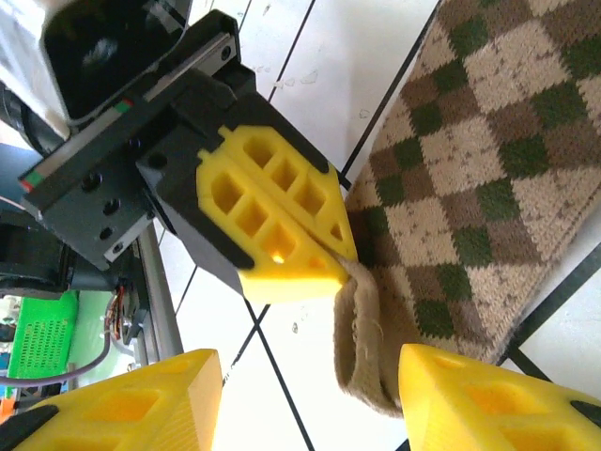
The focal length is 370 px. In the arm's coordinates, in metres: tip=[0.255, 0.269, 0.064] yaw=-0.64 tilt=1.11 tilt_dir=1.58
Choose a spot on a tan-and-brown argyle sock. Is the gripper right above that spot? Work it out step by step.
Tan-and-brown argyle sock: pixel (470, 160)
Going straight down, the gripper lands at: (387, 363)
Gap right in the image ~ 0.029 m
Gap up in the image ~ 0.059 m
Image right, in the arm's axes = (cos(yaw), sin(yaw)) = (cos(-0.64), sin(-0.64)) = (0.802, -0.597)
Image up, in the arm's axes = (-sin(yaw), cos(yaw)) = (0.597, 0.802)
Move = gap right * image right + gap up * image up = 0.029 * (0.802, -0.597) + 0.059 * (0.597, 0.802) = (0.058, 0.030) m
Target = tip + move = (0.255, 0.269) + (0.058, 0.030) = (0.313, 0.299) m
Distance to move = sqrt(0.058**2 + 0.030**2) = 0.065 m
Lined up (within 0.02 m)? 0.065 >= 0.02, so no
